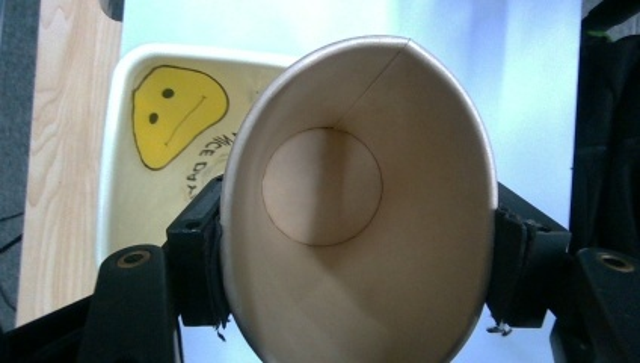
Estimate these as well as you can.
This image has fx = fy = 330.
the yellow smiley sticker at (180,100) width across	0.067 m.
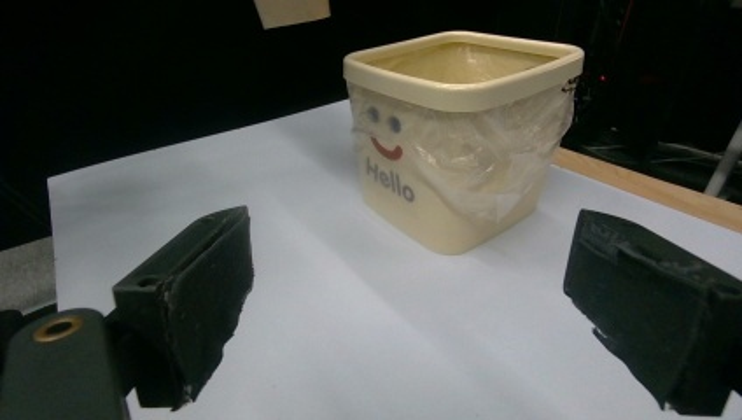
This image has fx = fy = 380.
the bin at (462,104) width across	0.174 m.
